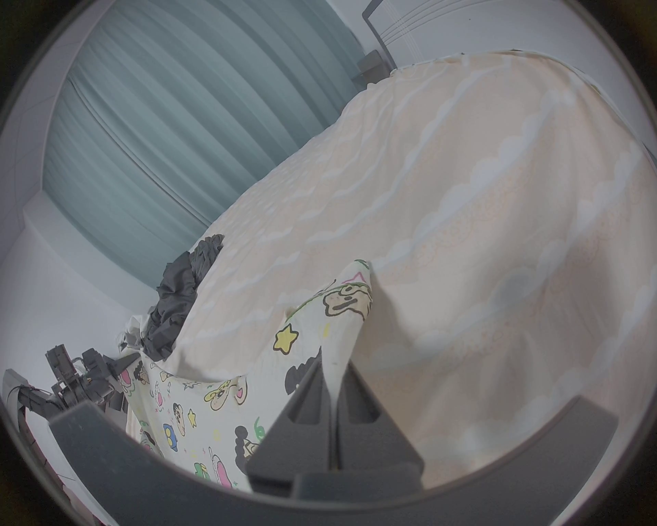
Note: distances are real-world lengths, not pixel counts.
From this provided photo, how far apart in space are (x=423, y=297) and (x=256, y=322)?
0.646 feet

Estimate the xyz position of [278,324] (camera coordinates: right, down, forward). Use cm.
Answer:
(-5.4, 6.7, 18.4)

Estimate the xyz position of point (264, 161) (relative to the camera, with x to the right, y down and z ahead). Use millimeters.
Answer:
(-459, -727, 1123)

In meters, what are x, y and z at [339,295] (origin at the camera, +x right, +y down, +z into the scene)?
(0.008, 0.021, 0.116)

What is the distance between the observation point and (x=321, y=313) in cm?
11.2

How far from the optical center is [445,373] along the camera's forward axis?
0.237 ft

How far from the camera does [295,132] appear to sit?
1021 millimetres

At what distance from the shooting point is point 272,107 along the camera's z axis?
872 mm

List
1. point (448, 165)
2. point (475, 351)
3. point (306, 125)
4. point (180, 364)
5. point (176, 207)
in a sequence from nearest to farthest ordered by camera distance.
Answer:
point (475, 351) → point (448, 165) → point (180, 364) → point (306, 125) → point (176, 207)

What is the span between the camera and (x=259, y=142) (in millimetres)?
1025

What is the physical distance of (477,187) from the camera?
3.49 inches

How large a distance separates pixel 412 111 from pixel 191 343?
21.11 inches

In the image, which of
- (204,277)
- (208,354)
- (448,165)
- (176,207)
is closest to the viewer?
(448,165)

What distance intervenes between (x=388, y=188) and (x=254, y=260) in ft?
0.829

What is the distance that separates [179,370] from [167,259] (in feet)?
6.255

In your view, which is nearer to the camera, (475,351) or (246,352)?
(475,351)

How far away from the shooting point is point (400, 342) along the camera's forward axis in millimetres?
105

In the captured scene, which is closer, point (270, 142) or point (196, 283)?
point (196, 283)

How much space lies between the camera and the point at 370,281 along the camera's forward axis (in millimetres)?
145

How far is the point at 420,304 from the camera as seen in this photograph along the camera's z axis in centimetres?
10.6

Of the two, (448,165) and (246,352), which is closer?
(448,165)

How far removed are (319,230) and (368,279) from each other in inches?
5.15

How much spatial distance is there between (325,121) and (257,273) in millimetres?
1244
